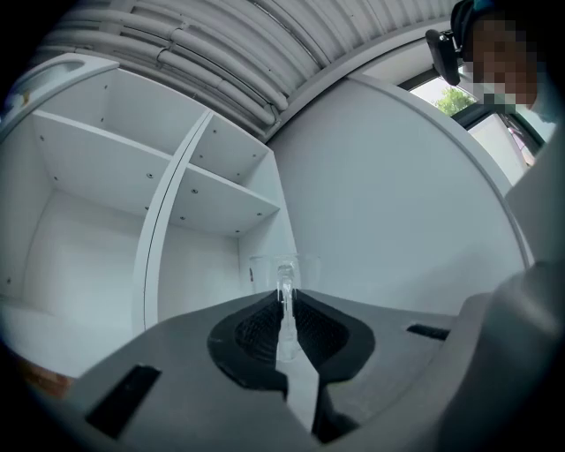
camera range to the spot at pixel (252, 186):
21.7 in
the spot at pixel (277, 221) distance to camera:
15.4 in
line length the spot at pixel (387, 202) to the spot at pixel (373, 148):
12.3 in
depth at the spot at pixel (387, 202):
18.9 in
